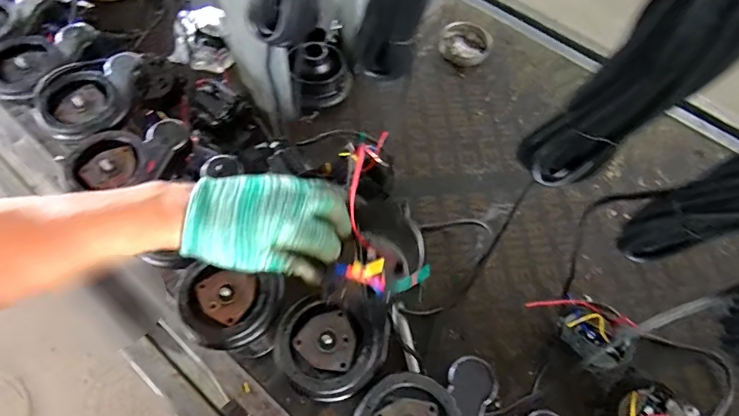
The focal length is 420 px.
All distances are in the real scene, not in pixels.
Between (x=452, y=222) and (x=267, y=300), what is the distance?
370 mm

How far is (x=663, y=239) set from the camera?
350 millimetres

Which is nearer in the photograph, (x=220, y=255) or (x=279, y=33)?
(x=220, y=255)

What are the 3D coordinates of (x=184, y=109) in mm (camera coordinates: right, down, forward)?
(-325, -174, 749)

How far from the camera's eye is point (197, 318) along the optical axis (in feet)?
1.591

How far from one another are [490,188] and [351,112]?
1.024 ft

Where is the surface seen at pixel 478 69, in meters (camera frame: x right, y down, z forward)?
(0.233, -0.297, 0.911)

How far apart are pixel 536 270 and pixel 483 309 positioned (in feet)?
0.409

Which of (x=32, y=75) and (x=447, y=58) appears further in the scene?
(x=447, y=58)

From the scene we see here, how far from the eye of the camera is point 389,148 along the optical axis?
810mm

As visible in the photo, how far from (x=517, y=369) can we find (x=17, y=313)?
159.0 centimetres

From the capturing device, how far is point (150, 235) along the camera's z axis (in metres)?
0.352

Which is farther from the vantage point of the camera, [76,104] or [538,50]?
[538,50]

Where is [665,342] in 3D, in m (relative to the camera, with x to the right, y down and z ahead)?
(0.464, 0.212, 0.661)

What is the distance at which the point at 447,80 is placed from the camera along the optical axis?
2.967 ft

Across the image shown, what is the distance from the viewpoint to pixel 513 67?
3.099 ft

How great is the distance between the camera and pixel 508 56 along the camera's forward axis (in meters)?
0.950

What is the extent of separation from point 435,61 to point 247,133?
16.94 inches

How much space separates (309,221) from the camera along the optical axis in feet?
1.144

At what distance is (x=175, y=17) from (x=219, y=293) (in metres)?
0.762

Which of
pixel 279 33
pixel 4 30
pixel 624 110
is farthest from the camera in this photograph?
pixel 4 30

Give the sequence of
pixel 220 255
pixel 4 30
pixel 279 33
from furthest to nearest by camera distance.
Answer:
pixel 4 30 → pixel 279 33 → pixel 220 255

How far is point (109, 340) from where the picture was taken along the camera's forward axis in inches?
56.93
